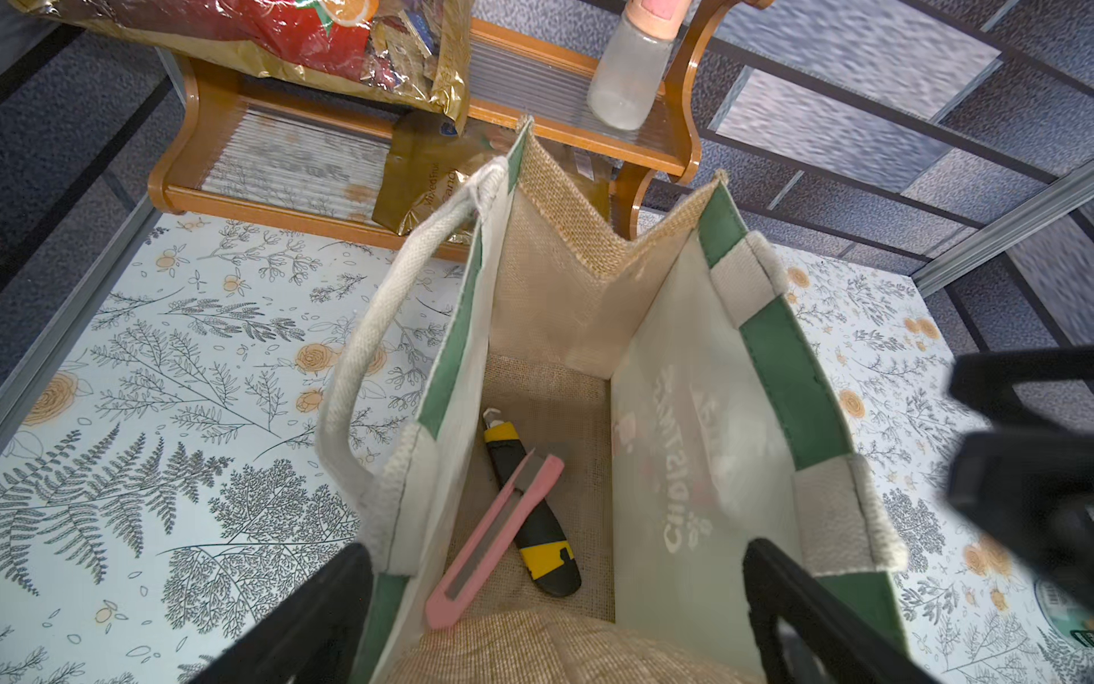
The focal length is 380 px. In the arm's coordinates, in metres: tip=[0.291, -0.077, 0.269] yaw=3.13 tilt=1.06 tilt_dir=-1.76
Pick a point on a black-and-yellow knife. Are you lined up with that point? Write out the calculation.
Black-and-yellow knife: at (541, 542)
Spot straight below the gripper: (464, 585)
Error right in the picture ~ 0.057 m
Error up in the picture ~ 0.027 m
Picture right, in the arm's axes = (cos(yaw), sin(yaw)) = (cos(3.13), sin(3.13)) = (-1.000, 0.012)
Picture up, in the arm's axes = (-sin(yaw), cos(yaw)) = (-0.012, -1.000)
Move = error right * picture right + error up * picture up = 0.057 * (-1.000, 0.012) + 0.027 * (-0.012, -1.000) = (-0.057, -0.026) m
Goal = tip + move = (0.291, -0.077) + (-0.057, -0.026) = (0.234, -0.103) m
Length of the move = sqrt((-0.057)**2 + (-0.026)**2) = 0.063 m
Lined up (within 0.02 m)? 0.063 >= 0.02, so no
